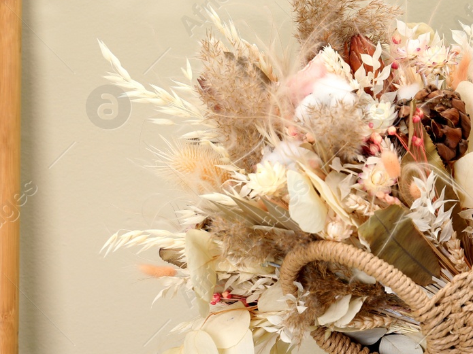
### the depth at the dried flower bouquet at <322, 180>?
87.0 centimeters.

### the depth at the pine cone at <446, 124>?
89.3 centimeters.

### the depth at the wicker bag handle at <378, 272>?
82.1 centimeters.

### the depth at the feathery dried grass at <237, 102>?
87.4 centimeters.

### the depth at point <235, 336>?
93.4 centimeters.

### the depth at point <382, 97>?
89.6 centimeters.

